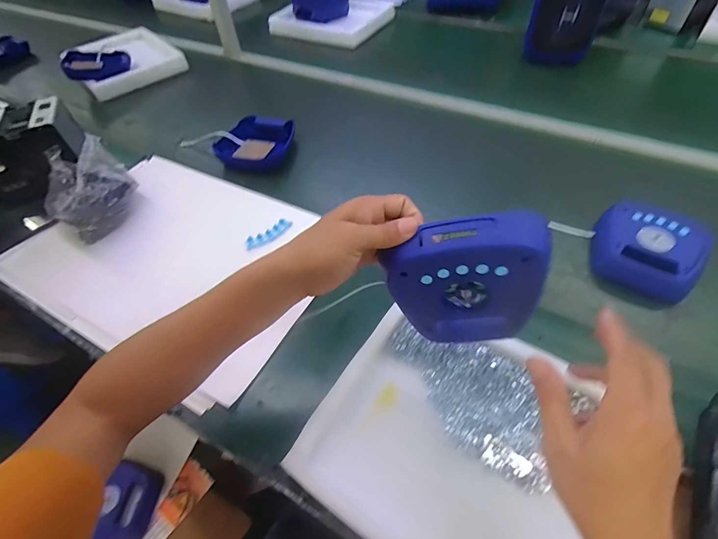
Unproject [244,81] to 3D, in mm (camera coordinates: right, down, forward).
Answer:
(-419, -686, 1398)

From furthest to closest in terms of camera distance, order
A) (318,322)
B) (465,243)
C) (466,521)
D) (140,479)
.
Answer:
1. (140,479)
2. (318,322)
3. (466,521)
4. (465,243)

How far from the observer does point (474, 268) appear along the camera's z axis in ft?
1.19

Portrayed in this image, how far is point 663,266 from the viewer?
592 mm

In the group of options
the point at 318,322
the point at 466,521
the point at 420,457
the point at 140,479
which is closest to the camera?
the point at 466,521

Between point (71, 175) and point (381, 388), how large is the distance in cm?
69.9

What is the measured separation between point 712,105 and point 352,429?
1.42 meters

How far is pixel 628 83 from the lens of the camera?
1.18m

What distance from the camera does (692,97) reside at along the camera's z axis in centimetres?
114.5

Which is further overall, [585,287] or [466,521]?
[585,287]

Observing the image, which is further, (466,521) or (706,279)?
(706,279)

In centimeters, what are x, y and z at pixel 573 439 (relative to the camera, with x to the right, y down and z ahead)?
(15.8, 12.5, 28.2)

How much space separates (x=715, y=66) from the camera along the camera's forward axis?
1.08 m

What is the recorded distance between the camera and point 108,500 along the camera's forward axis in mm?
778

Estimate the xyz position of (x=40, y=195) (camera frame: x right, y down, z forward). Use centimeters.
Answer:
(-67.6, -15.7, 81.1)

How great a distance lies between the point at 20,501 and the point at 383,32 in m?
1.47

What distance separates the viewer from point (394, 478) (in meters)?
0.45

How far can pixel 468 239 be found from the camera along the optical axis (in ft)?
1.15

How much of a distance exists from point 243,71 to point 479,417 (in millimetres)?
1380

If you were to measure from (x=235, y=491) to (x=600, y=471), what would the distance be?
3.506 feet

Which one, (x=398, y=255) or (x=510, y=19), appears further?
(x=510, y=19)

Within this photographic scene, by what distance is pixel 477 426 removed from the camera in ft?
1.55

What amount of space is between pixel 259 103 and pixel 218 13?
364 millimetres
